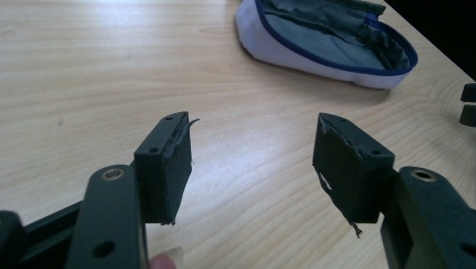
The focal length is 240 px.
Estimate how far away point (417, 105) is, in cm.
32.6
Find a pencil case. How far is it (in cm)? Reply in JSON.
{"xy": [325, 37], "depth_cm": 32.5}
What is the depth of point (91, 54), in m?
0.196
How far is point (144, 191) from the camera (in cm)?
7.8
